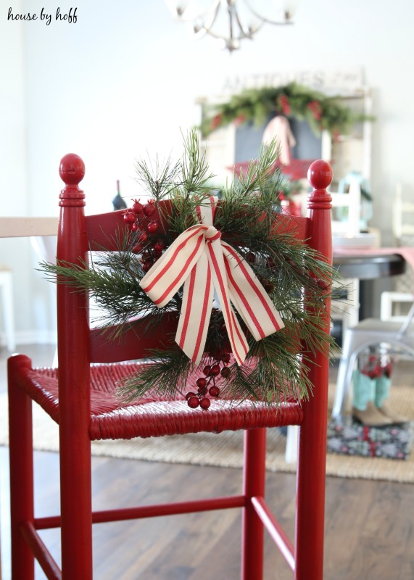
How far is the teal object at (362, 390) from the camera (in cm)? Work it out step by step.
Edges: (358, 370), (357, 409)
Physical size: about 14.0 cm
Size in pixels = sqrt((358 - 357)^2 + (409 - 370)^2) = 39 px
Focal length: about 710 px
Distance = focal length * physical size / size in pixels = 710 * 14.0 / 39 = 254.9 cm
